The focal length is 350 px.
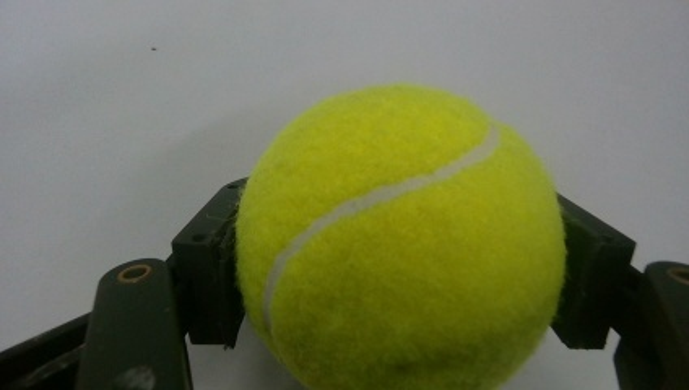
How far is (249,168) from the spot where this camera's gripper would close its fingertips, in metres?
0.044

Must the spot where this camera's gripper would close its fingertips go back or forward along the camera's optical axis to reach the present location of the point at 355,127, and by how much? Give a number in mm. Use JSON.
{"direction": "back", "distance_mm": 50}

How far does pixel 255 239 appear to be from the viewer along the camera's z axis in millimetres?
65

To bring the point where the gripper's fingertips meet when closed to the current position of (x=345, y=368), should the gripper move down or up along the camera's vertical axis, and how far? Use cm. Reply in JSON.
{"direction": "down", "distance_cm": 2.8}

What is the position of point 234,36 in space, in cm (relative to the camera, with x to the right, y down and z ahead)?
(-4.2, -6.0, 13.3)

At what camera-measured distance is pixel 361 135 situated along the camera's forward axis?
0.061 metres

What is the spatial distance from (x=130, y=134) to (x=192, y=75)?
0.030 meters

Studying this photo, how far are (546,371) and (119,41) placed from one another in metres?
0.185

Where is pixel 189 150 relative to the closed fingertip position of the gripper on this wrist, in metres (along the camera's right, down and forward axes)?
(-0.062, -0.017, 0.006)

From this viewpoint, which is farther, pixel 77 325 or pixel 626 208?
pixel 626 208

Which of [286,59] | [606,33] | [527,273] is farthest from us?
[606,33]

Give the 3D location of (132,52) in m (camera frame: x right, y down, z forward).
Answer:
(-0.076, -0.051, 0.125)

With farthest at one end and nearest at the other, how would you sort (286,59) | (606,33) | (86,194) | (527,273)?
(606,33) → (286,59) → (86,194) → (527,273)

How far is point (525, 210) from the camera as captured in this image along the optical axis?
0.203 ft

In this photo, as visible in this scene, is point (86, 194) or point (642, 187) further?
point (642, 187)

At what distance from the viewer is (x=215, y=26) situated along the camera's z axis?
0.133 m

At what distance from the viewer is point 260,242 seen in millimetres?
64

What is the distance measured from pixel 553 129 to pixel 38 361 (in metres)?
0.169

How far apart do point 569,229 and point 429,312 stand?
0.045m

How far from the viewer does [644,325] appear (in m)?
0.066

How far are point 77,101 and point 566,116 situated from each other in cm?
18.3

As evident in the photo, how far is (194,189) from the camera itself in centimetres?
11.4

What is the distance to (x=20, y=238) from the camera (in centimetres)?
10.3

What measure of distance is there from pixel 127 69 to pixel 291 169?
0.323ft

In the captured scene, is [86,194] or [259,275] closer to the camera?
[259,275]

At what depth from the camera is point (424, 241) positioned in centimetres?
5.6

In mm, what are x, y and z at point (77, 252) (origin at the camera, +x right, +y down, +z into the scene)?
(-79, 17, 104)
